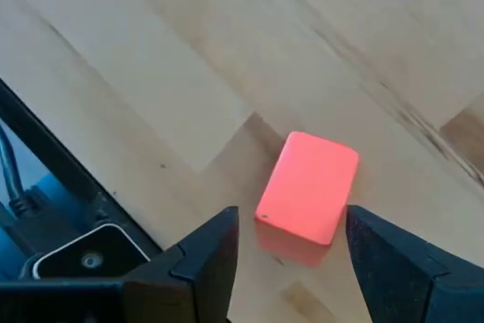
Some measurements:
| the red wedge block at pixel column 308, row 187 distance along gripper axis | 0.6 cm |
